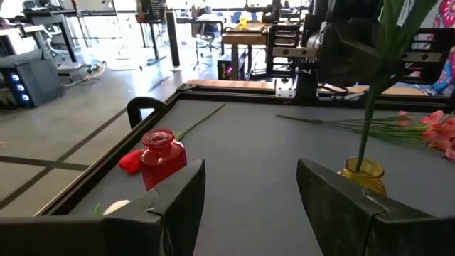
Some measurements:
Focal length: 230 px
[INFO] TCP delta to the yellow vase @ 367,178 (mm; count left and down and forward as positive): [-125, 66, 100]
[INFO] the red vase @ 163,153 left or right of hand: left
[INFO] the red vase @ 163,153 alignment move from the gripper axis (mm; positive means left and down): [82, 53]
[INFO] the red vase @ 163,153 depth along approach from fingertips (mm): 127
